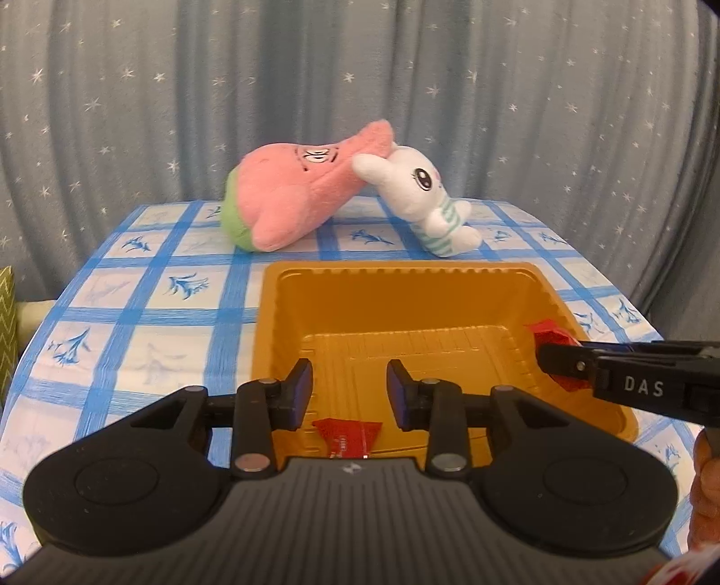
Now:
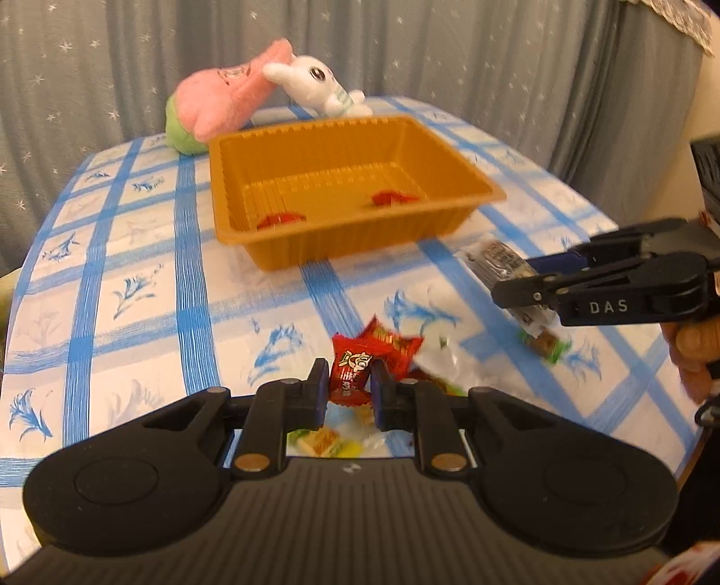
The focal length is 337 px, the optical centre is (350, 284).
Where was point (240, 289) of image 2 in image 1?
hidden
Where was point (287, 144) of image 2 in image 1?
[372, 290]
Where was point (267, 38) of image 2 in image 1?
[363, 111]
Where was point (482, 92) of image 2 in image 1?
[584, 198]
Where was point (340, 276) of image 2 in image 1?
hidden
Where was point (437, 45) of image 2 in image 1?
[549, 142]
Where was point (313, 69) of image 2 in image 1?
[418, 170]
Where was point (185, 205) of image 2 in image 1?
[224, 343]
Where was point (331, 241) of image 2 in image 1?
hidden
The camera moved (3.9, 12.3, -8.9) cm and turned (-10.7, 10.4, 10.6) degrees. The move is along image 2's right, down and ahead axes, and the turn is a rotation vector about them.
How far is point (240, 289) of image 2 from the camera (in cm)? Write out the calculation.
Match in image 1: hidden, so can't triangulate
Depth by eye: about 28.1 cm
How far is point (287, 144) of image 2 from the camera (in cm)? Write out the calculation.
Match in image 1: (372, 290)
Lens distortion: too large to triangulate
Depth by eye: about 38.3 cm
